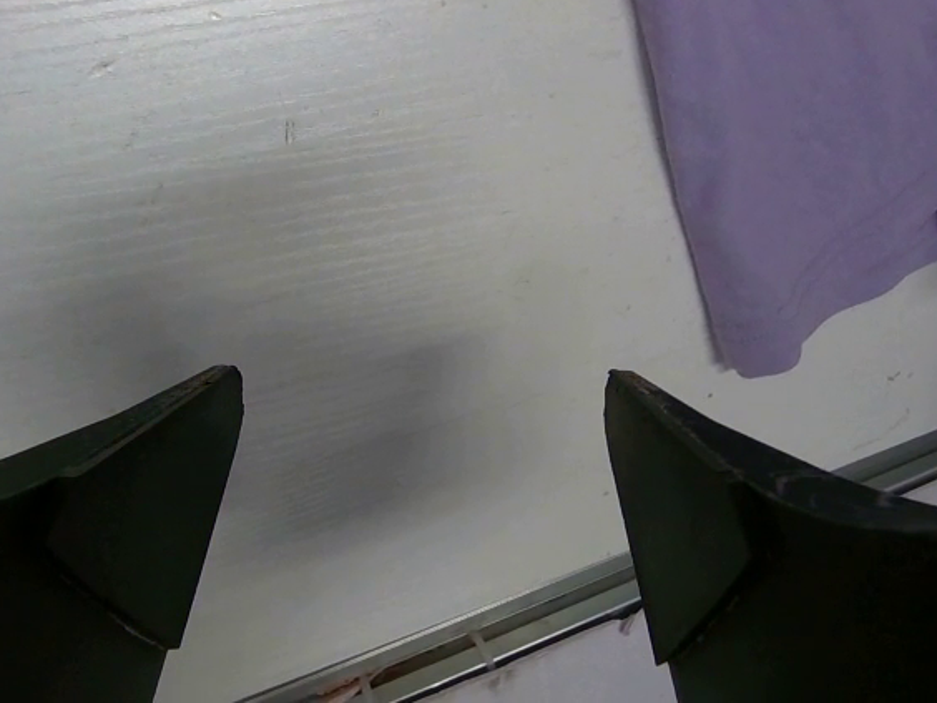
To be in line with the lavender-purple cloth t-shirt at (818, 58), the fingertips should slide 5.6 in to the right.
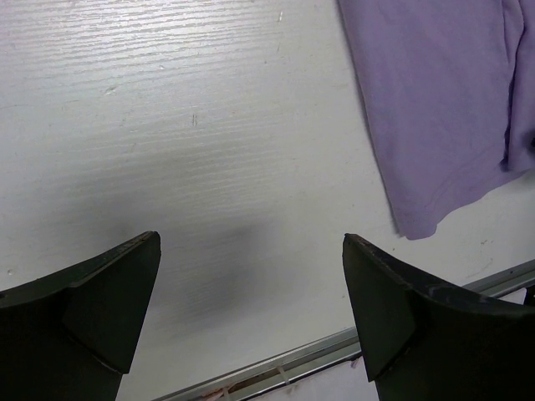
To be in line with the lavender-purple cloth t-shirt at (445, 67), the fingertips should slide 5.7 in to the right.
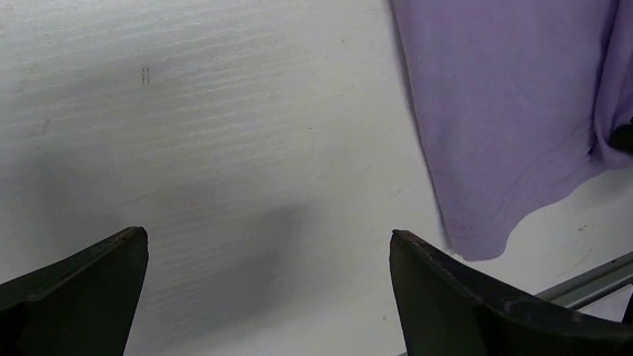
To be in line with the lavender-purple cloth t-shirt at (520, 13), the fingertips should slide 4.8 in to the right.
